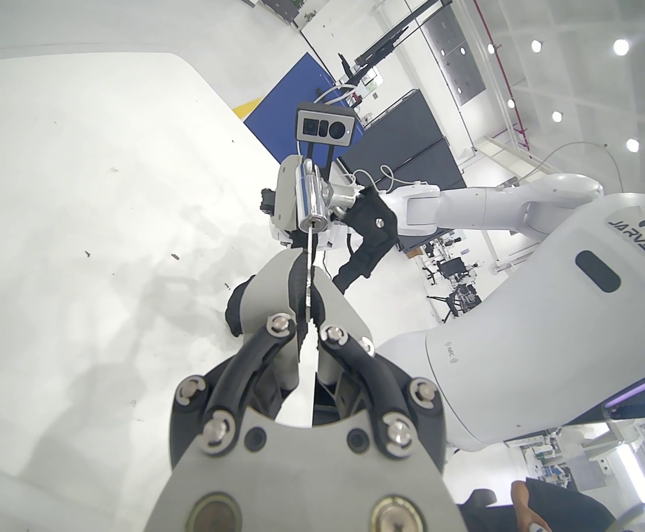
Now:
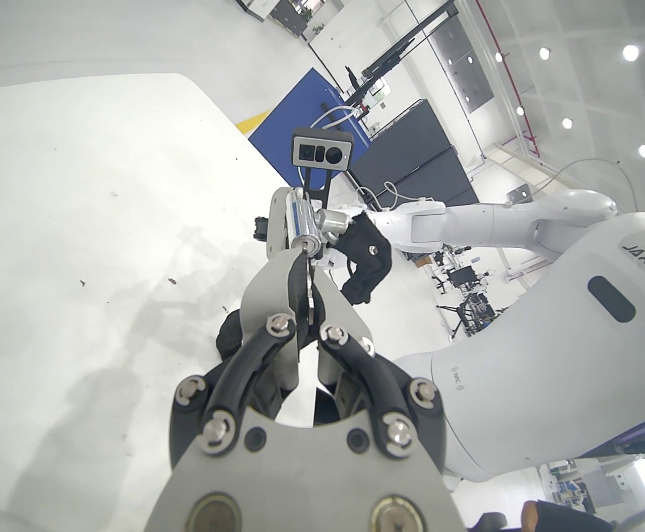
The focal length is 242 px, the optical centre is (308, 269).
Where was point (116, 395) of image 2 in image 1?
[125, 363]
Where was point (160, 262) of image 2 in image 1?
[163, 238]
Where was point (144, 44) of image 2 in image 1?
[132, 28]
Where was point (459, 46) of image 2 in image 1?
[452, 37]
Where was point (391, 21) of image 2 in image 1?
[384, 10]
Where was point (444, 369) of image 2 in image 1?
[438, 344]
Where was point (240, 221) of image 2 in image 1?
[239, 202]
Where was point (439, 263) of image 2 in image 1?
[430, 254]
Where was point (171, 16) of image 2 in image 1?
out of view
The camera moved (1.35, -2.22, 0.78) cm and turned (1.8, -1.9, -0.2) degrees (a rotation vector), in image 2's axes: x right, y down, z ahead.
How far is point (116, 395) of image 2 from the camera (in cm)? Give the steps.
Match in image 1: (125, 363)
Lens distortion: too large to triangulate
Estimated depth ≈ 21.1 cm
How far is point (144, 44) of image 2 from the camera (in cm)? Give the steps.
Match in image 1: (132, 28)
Lens distortion: too large to triangulate
Estimated depth ≈ 157.1 cm
